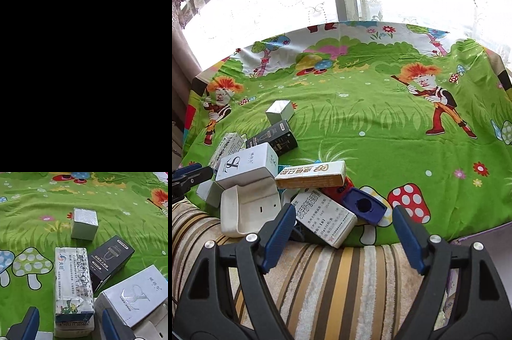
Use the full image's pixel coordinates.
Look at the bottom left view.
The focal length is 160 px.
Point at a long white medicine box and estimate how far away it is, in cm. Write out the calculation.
Location: (74, 289)
Edges: (55, 285), (91, 284)
Size in pixels = sqrt((91 - 55)^2 + (285 - 284)^2) = 36 px
Real size: about 3.3 cm
Depth = focal length * real size / size in pixels = 160 * 3.3 / 36 = 14.7 cm
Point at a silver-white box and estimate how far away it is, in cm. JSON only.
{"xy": [137, 297], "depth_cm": 14.0}
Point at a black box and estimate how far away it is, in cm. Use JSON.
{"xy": [110, 258], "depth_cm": 20.4}
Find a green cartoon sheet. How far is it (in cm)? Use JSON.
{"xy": [21, 235], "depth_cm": 25.4}
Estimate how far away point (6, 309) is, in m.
0.181
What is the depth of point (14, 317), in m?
0.178
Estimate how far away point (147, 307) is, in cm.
13.4
